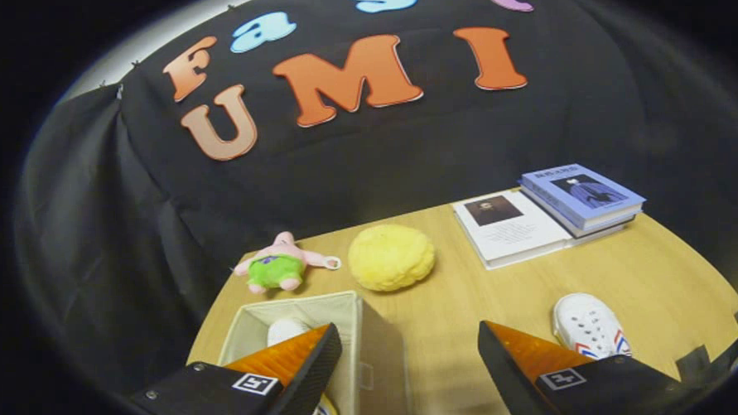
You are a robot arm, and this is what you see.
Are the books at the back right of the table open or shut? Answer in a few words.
Shut, lying flat
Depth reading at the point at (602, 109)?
Estimated at 59.4 cm.
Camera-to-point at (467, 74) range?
It's 65.5 cm away.
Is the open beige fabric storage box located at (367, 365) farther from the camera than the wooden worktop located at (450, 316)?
no
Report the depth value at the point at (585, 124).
Roughly 63.9 cm from the viewpoint.
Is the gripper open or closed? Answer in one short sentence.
The gripper is open, with a wide gap between its two fingers.
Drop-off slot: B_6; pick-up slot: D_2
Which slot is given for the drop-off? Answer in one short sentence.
The drop-off slot is B_6.
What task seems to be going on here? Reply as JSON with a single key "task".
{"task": "putting shoes into a storage box"}
